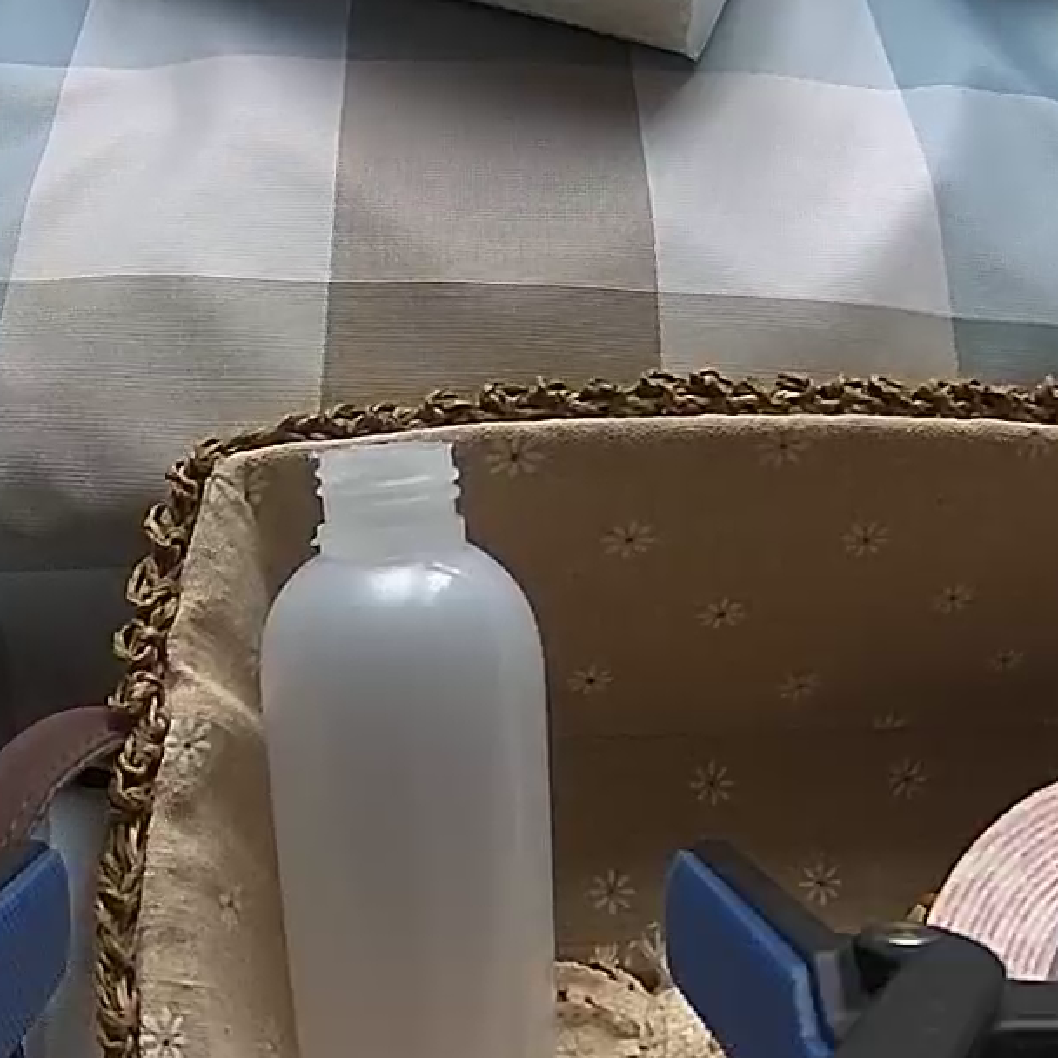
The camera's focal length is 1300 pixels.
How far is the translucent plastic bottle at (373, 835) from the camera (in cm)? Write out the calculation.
True size: about 4.2 cm
Opposite edges: (274, 839), (552, 828)
Size in the image = sqrt((552 - 274)^2 + (839 - 828)^2) = 278 px
Depth = focal length * true size / size in the image = 1300 * 4.2 / 278 = 19.6 cm
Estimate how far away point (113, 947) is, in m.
0.178
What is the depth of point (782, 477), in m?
0.212
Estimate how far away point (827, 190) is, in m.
0.246
